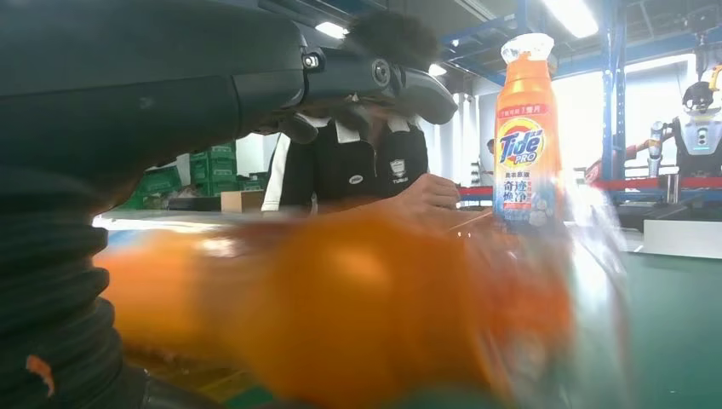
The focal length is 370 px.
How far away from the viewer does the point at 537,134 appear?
46.5 centimetres
